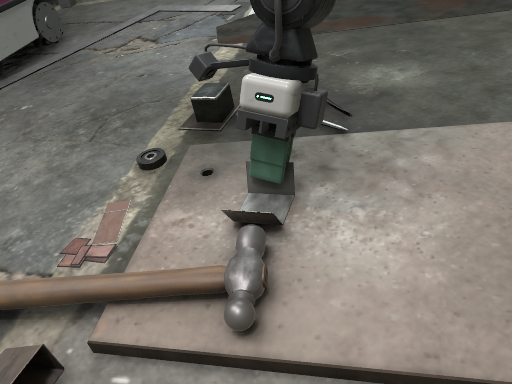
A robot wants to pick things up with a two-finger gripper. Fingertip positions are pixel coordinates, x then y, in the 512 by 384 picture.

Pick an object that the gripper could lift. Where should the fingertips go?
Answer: [[131, 169], [174, 154]]

